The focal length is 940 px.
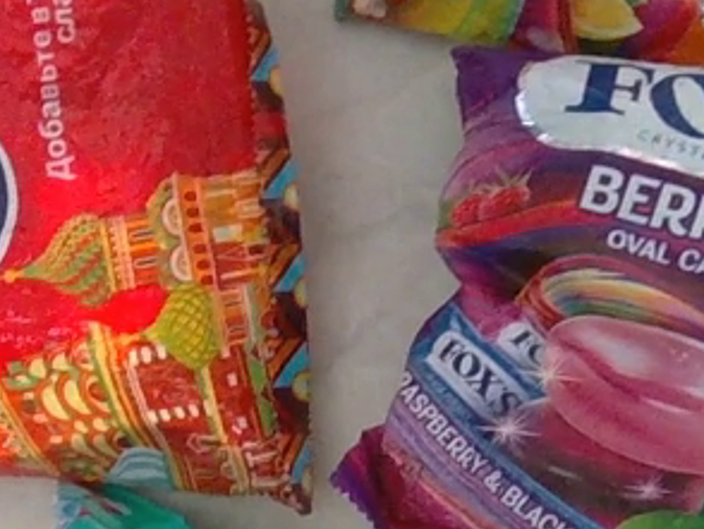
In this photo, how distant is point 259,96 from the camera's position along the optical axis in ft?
0.903

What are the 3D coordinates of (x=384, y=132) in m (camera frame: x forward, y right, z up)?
(0.303, 0.009, 0.040)

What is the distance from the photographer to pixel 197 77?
0.266 m

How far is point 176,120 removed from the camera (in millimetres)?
263

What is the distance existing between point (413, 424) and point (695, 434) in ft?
0.203

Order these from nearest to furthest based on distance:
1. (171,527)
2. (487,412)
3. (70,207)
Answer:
(487,412) < (70,207) < (171,527)

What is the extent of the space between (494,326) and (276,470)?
8.0cm

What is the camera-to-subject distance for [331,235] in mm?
301

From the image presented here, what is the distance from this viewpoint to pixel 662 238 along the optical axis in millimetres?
232

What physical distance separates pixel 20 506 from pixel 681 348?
0.728 ft

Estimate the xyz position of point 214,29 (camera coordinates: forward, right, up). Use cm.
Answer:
(26.8, -3.9, 6.5)

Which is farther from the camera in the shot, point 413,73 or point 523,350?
point 413,73

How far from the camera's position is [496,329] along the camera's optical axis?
0.231m

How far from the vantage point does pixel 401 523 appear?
23.5 cm

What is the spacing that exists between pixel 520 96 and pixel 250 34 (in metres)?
0.078

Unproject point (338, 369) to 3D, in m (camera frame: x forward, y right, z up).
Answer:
(0.292, -0.004, -0.033)

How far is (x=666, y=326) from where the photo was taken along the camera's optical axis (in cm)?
22.3

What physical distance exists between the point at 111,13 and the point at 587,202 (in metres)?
0.135

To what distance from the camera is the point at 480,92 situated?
261 millimetres

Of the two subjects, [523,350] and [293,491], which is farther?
[293,491]

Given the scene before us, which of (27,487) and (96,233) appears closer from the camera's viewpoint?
(96,233)

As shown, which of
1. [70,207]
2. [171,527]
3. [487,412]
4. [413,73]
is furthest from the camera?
[413,73]
